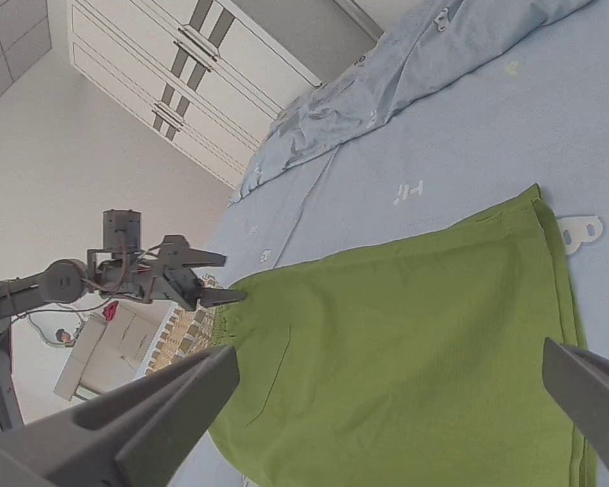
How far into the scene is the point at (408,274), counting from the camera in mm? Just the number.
290
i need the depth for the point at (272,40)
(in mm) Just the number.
1238
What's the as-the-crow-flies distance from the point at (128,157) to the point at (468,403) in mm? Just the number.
3512
